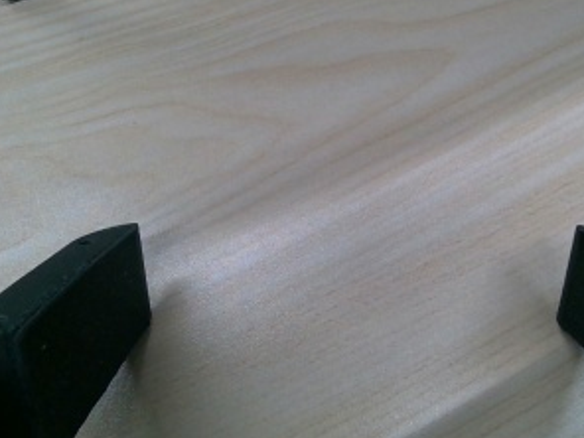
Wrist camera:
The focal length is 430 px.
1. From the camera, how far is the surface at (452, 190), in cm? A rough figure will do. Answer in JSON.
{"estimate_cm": 16}
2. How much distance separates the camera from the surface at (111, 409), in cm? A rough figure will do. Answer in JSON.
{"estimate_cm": 10}
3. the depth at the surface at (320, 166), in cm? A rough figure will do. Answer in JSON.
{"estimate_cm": 17}
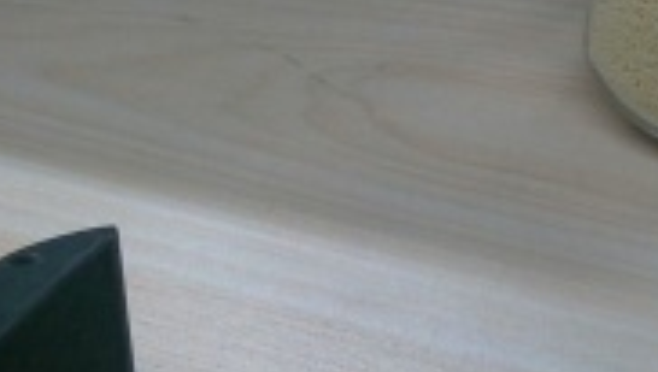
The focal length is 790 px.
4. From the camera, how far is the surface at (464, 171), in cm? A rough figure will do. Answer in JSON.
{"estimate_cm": 22}
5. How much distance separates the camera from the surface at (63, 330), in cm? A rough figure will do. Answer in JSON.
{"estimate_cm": 8}
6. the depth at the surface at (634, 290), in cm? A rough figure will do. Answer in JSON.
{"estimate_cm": 18}
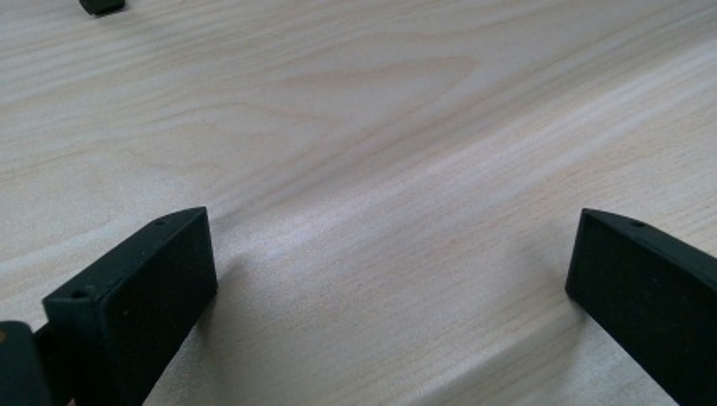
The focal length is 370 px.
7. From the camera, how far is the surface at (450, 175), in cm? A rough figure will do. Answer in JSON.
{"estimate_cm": 16}
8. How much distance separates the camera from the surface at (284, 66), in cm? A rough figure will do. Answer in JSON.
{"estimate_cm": 19}
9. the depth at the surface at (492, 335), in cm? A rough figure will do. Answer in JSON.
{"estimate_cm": 13}
